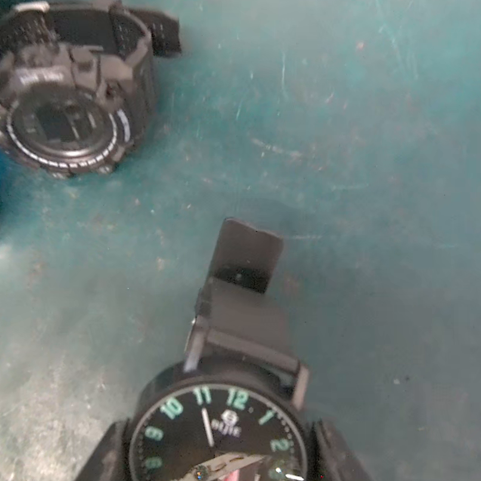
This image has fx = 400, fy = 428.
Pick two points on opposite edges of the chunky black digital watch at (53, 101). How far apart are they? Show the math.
Actual span ≈ 7.2 cm
Edges: (29, 166), (91, 2)
Apparent span = √((91 − 29)² + (166 − 2)²) = 175 px
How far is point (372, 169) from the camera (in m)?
0.189
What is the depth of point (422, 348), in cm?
16.8
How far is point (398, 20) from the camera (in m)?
0.213
